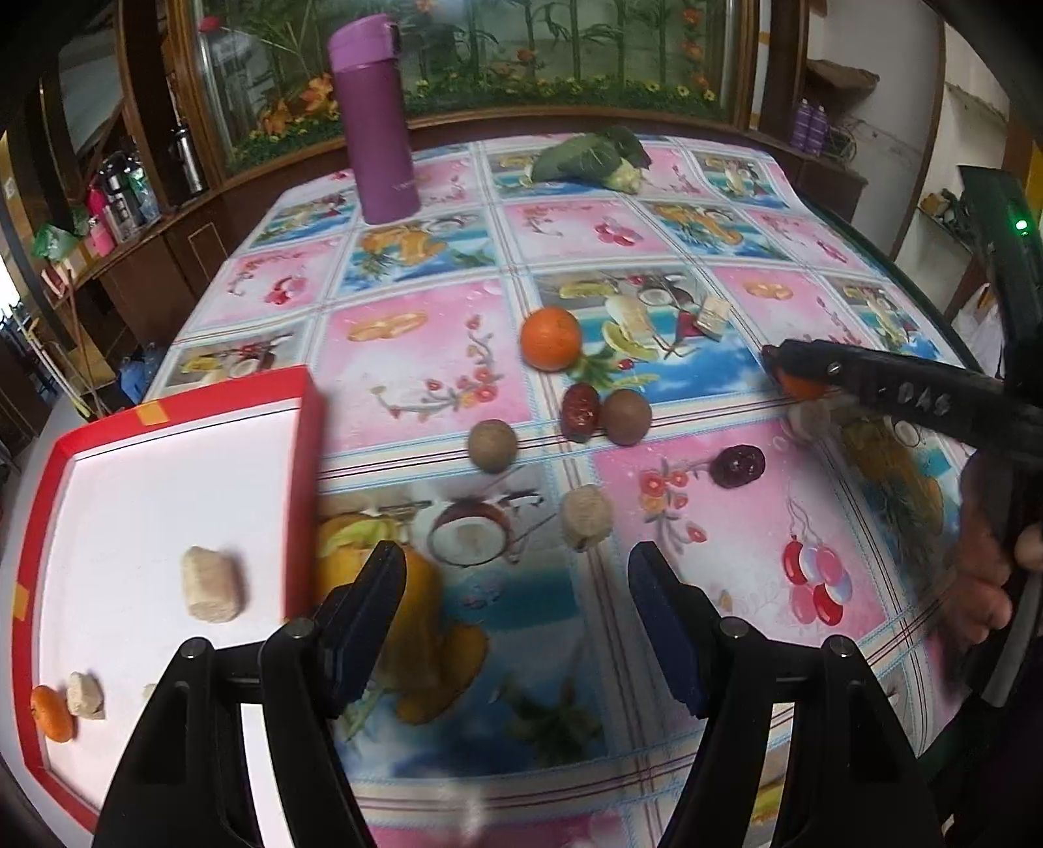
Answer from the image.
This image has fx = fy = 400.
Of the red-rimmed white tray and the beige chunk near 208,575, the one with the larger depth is the red-rimmed white tray.
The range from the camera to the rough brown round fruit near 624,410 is one hundred sixty-eight millimetres.
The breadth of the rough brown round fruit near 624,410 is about twenty-four millimetres.
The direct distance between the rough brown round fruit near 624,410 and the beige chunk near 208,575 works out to one hundred ninety-one millimetres.
